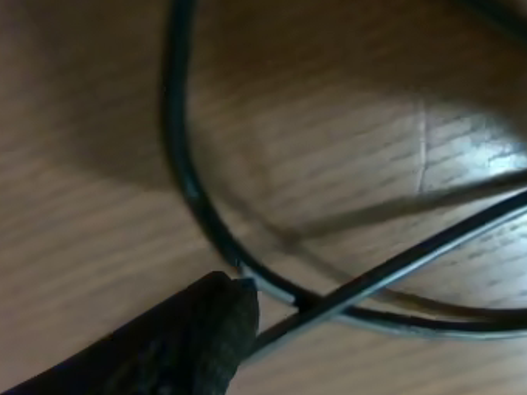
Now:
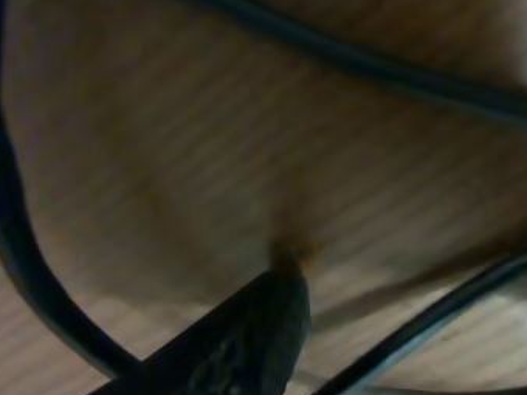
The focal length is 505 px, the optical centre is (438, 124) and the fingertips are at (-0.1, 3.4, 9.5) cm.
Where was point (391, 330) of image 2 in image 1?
[408, 245]
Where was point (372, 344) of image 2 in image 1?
[388, 255]
